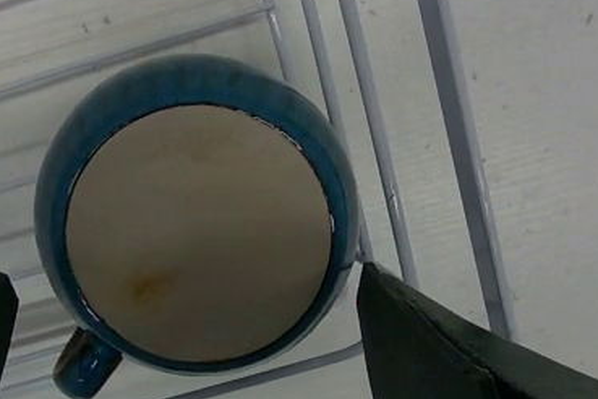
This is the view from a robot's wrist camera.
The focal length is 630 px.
Input: Which way does the light-blue mug travel if it's shoved outward, away from the photo's middle, right or left?
Output: left
Input: Which side of the light-blue mug do I nudge, left or right, so it ends up farther from the middle of the image?
Output: right
